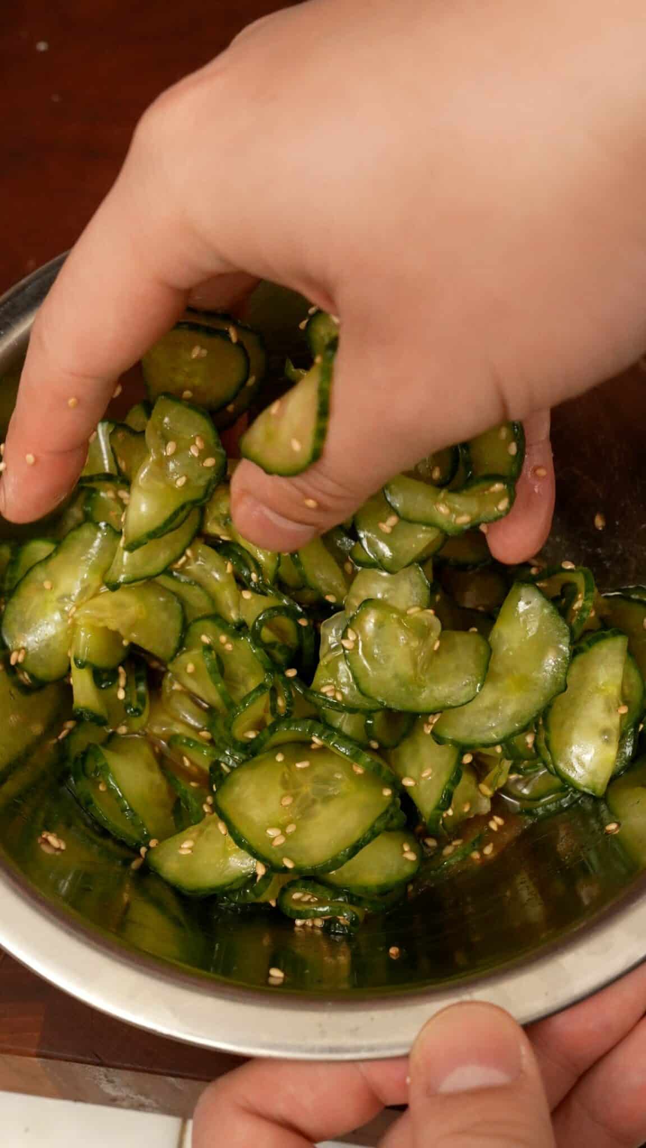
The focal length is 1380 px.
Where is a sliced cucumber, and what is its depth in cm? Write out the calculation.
Location: (312, 806)
Edges: (215, 801), (392, 806)
Apparent span = √((392 - 215)² + (806 - 801)²) = 177 px
Real span ≈ 3.8 cm
Distance = focal length · real span / apparent span = 1380 · 3.8 / 177 = 29.6 cm
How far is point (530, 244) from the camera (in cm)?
21.6
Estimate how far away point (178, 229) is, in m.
0.24
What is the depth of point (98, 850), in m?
0.31
